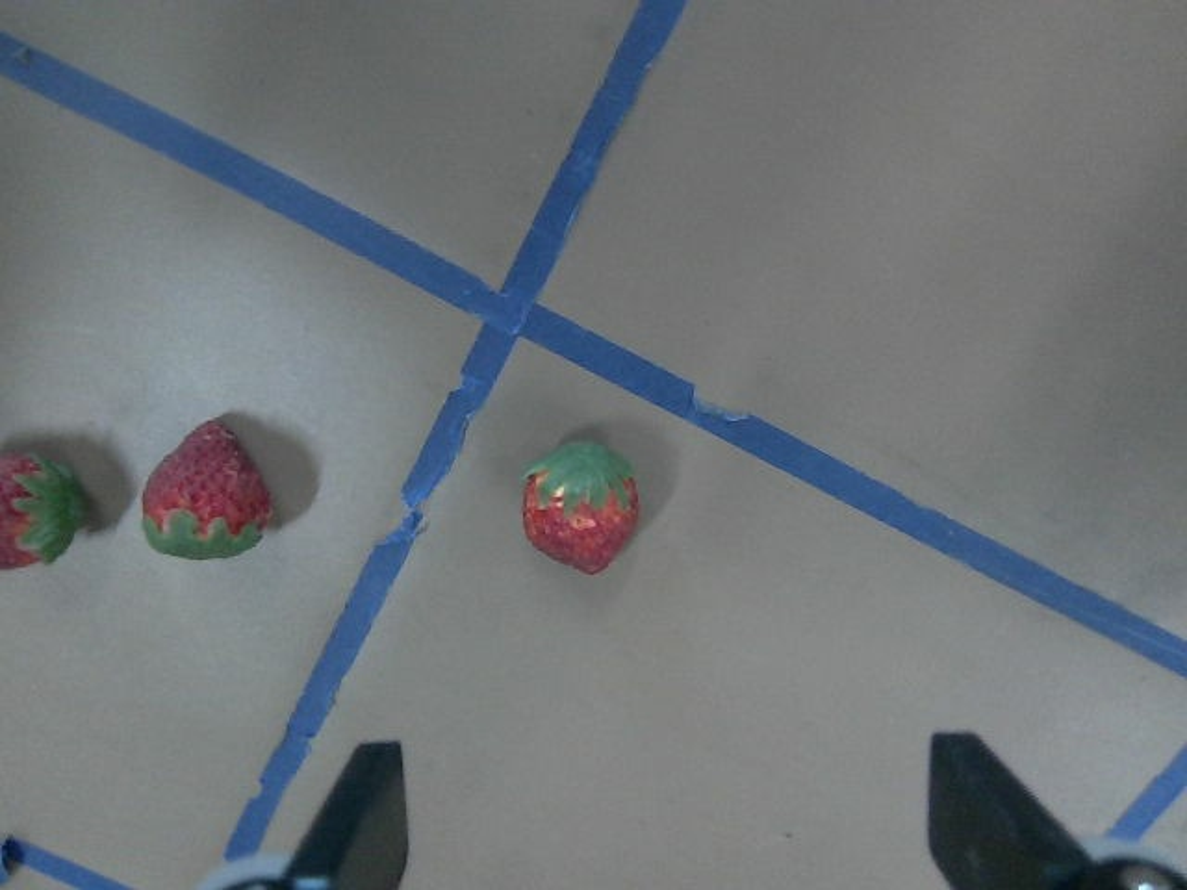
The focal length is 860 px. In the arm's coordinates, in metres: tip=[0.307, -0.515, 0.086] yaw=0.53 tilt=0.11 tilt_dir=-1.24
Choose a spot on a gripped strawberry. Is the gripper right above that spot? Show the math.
Gripped strawberry: pixel (579, 492)
Going straight down, the gripper lands at: (647, 583)
Offset right in the image ~ -0.016 m
Offset up in the image ~ 0.035 m
Image right, in the arm's axes = (cos(yaw), sin(yaw)) = (cos(0.53), sin(0.53)) = (0.863, 0.506)
Image up, in the arm's axes = (-sin(yaw), cos(yaw)) = (-0.506, 0.863)
Move = offset right * image right + offset up * image up = -0.016 * (0.863, 0.506) + 0.035 * (-0.506, 0.863) = (-0.032, 0.022) m
New position = tip + move = (0.307, -0.515) + (-0.032, 0.022) = (0.275, -0.493) m
Distance to move = sqrt((-0.032)**2 + 0.022**2) = 0.039 m
Lined up (within 0.02 m)? 0.039 >= 0.02, so no
